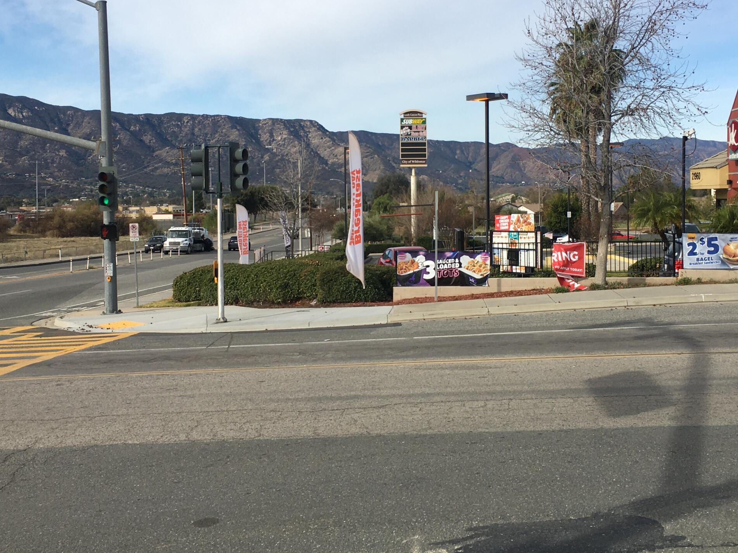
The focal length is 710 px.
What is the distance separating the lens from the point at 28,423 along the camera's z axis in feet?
27.6

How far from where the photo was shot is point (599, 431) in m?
7.14

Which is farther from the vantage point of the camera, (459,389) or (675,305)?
(675,305)

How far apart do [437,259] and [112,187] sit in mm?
9422

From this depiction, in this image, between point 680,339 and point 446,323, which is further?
point 446,323

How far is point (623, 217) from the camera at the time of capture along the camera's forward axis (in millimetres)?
53775

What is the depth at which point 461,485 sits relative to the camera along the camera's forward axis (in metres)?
5.92

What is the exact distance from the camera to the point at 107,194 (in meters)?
19.8

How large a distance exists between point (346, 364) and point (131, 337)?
22.4 ft

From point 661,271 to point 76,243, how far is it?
63840 millimetres

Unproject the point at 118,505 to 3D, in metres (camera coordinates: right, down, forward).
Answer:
(-1.99, 1.81, 5.87)

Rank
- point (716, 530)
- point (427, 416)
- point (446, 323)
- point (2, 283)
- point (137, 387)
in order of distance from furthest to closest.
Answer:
point (2, 283) > point (446, 323) > point (137, 387) > point (427, 416) > point (716, 530)

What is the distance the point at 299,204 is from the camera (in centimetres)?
5357

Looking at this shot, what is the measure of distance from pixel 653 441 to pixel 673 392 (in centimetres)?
200

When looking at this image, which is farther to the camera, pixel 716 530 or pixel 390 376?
pixel 390 376

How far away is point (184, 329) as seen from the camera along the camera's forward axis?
665 inches

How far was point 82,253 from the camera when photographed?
6257cm

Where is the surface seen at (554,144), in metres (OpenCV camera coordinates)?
(5.24, -3.74, 19.65)

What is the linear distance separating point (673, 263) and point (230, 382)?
1792cm

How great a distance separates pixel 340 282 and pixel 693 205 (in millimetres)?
24962

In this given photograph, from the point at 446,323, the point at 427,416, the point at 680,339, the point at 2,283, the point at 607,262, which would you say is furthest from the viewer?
the point at 2,283

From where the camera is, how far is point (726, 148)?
125 ft

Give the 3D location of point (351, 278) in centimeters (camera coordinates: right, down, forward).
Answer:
(-48, 4, 2073)
